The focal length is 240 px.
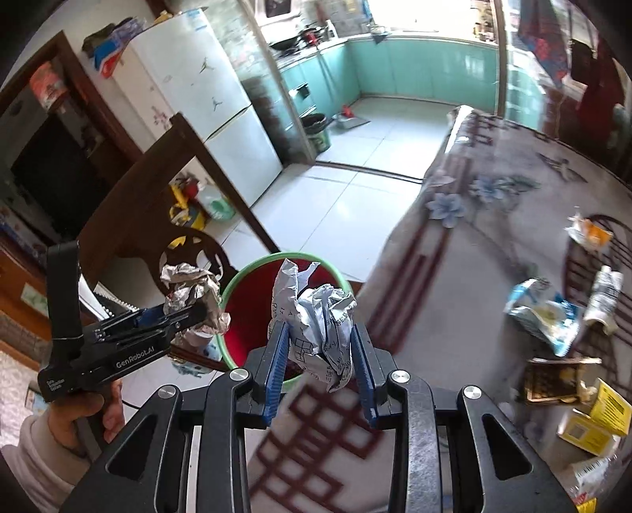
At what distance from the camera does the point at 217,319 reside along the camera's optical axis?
0.224m

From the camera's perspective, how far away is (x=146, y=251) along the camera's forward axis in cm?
38.1

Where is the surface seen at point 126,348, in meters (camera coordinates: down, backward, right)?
(0.054, -0.119, -0.127)

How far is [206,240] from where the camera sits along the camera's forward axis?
1.564 ft

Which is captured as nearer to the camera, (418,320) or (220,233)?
(418,320)

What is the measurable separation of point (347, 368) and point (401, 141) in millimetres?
1880

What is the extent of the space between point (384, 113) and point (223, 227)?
1757mm

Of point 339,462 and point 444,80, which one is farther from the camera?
point 444,80

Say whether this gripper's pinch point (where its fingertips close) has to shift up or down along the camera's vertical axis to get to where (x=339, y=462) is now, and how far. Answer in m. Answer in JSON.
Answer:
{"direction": "down", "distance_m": 0.156}

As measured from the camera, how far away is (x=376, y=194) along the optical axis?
136.5 cm

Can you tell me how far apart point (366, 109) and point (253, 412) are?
2576 millimetres

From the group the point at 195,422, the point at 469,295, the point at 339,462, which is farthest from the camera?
the point at 469,295

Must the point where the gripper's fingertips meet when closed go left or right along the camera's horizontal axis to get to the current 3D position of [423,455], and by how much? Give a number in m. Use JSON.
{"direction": "right", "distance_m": 0.025}

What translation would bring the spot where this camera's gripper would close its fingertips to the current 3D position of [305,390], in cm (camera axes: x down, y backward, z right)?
(9.6, -10.9, -1.3)

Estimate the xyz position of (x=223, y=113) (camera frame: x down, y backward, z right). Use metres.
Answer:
(-0.918, -1.174, -0.556)

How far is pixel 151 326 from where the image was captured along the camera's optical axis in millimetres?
157

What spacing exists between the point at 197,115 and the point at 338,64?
155.7 cm

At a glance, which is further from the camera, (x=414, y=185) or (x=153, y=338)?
(x=414, y=185)

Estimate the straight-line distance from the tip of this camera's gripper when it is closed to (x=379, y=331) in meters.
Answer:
0.136

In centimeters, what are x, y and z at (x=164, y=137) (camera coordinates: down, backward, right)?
(-24.6, -35.0, -28.8)

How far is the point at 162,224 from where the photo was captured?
1.297ft

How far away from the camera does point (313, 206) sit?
1464mm

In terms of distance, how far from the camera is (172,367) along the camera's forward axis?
1133mm

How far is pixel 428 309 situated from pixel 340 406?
0.136 meters

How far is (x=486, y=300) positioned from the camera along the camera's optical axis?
0.221m

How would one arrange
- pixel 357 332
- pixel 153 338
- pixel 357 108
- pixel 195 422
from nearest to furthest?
pixel 195 422, pixel 357 332, pixel 153 338, pixel 357 108

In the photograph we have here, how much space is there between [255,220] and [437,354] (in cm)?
46.4
